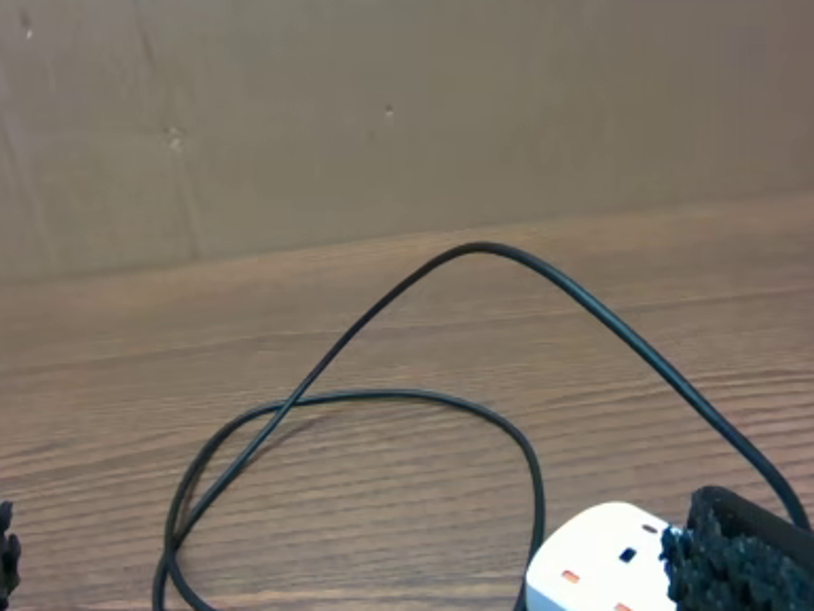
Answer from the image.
Prompt: If I want the fingers aimed exactly at the power strip at pixel column 603, row 571, how do I shift them without going forward?
Response: 95 mm to the right, then 142 mm down

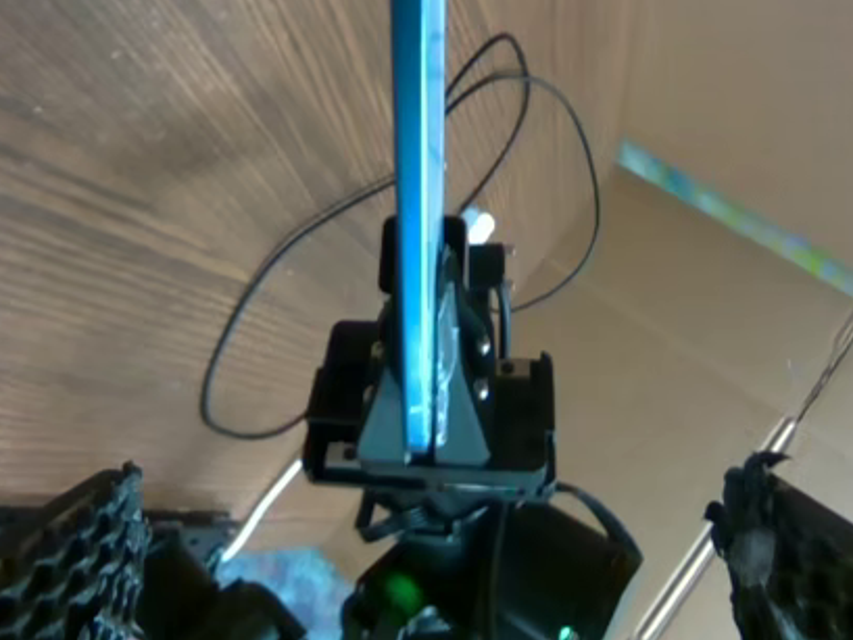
Prompt: If I want the fingers aimed exactly at the blue strip at pixel column 416, row 163, how do I shift them without going forward?
Response: 1 mm to the right, then 23 mm up

